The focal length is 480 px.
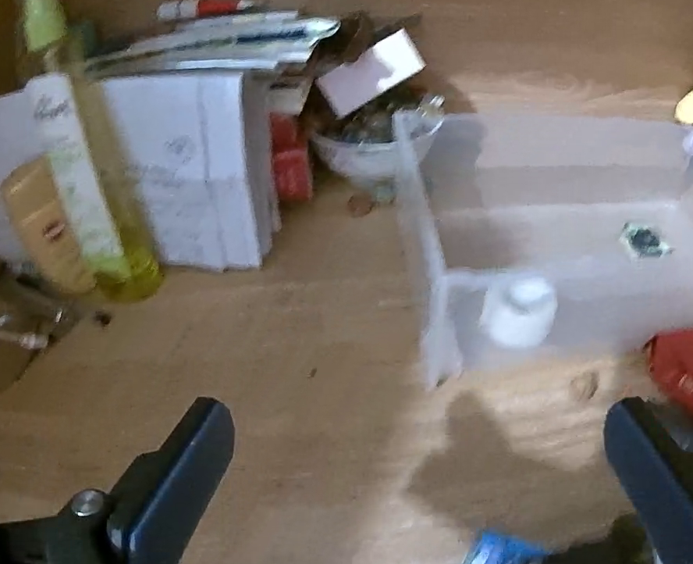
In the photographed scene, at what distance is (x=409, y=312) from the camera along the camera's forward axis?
0.282 m

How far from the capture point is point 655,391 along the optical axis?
0.719ft

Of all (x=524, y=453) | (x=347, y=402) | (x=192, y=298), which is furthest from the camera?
(x=192, y=298)

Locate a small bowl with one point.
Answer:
(370, 153)

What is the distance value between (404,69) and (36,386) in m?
0.330

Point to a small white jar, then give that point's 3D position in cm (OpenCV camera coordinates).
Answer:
[518,312], at (7.7, 1.4, 20.6)

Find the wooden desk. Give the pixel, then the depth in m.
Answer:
(303, 359), 0.262 m

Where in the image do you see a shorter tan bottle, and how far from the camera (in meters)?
[42,226], 0.261 meters

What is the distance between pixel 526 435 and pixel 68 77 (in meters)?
0.297

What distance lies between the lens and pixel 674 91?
1.288ft

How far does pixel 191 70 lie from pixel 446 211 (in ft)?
0.676

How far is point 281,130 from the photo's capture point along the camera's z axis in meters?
0.311

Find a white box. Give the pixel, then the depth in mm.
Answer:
(186, 172), 270 mm

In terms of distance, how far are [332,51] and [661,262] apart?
0.837ft

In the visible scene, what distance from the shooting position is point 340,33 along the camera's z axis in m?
0.313

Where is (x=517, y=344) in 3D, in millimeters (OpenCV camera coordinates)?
(83, 31, 225)

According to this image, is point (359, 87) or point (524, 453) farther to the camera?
point (359, 87)

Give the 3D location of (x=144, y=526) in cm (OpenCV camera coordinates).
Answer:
(-3.6, 4.1, 6.9)

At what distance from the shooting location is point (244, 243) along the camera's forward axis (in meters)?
0.303

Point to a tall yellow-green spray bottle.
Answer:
(81, 141)

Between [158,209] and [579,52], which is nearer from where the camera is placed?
[158,209]

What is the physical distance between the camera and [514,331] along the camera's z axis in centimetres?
21.7

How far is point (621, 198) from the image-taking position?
1.132ft
